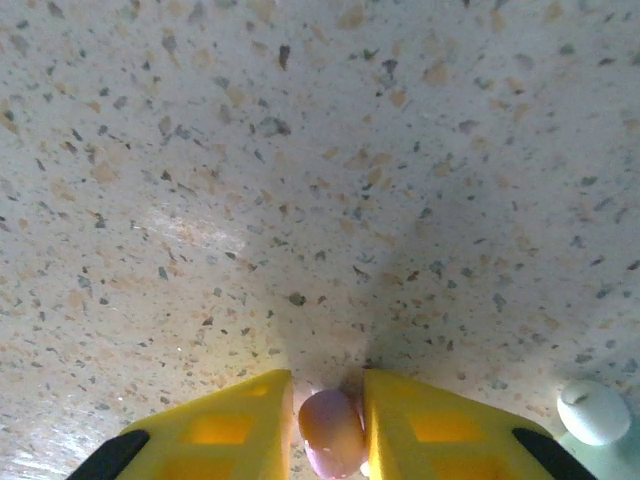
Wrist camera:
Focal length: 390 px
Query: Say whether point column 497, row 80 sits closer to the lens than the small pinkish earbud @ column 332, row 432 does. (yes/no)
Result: yes
